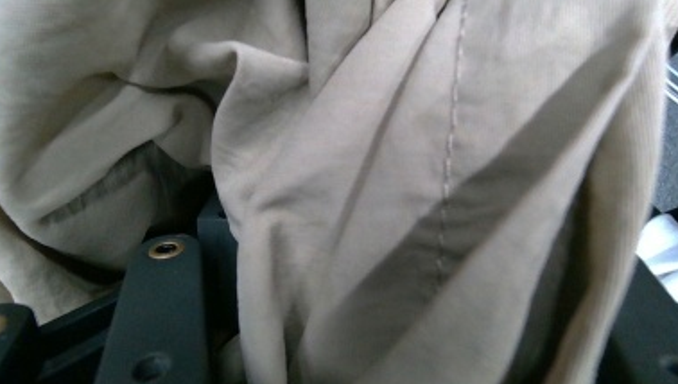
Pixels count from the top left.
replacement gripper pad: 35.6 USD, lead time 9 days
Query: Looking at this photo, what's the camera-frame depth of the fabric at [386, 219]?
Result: ~6.2 cm
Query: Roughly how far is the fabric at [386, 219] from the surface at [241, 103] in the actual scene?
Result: ~3.6 cm
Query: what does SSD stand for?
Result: Solid-state drive
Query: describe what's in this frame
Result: Crumpled beige cloth with a visible stitched seam fills most of the view, with black gripper parts at the lower edges and a bit of something white at the right.
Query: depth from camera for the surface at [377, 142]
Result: ~6.5 cm
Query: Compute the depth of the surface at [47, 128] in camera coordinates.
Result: ~7.4 cm
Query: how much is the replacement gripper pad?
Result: 35.6 USD
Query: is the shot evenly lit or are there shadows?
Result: Uneven, with shadows in the folds
